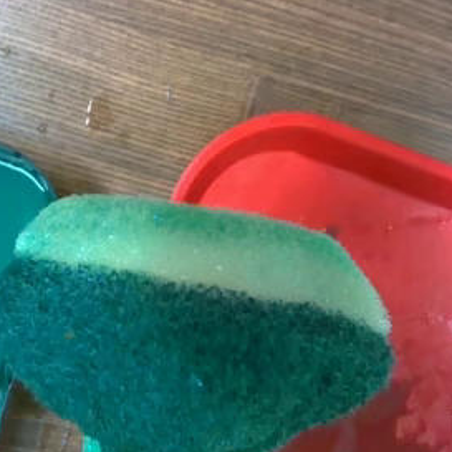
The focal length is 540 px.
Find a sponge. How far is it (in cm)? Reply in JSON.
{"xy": [191, 318], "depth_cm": 7.0}
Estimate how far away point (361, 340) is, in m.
0.073
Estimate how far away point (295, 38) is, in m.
0.212
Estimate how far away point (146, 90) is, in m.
0.211
